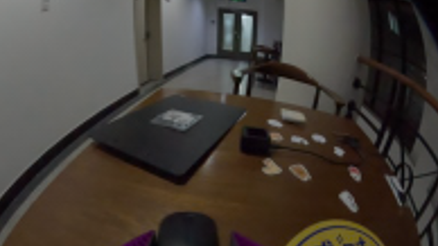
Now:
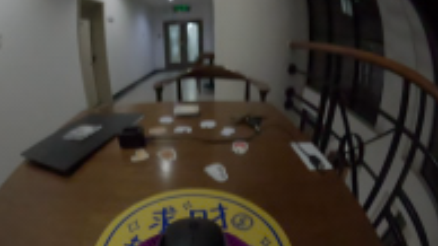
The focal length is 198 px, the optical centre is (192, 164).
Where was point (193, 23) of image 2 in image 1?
[247, 14]
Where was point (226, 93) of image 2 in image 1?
[289, 93]
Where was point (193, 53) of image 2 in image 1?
[246, 43]
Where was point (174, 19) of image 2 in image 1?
[230, 7]
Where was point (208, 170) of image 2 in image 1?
[342, 198]
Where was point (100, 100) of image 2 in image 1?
[150, 77]
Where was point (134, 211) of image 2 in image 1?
[296, 245]
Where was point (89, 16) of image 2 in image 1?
out of view
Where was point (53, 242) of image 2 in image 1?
out of view
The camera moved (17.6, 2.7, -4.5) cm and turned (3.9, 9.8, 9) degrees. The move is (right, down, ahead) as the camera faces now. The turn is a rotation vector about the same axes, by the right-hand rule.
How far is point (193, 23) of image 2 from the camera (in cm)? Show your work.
In image 1: (247, 14)
Lens distortion: too large to triangulate
Depth ≈ 540.4 cm
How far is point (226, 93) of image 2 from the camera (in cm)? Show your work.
In image 1: (289, 93)
Lens distortion: too large to triangulate
Depth ≈ 176.5 cm
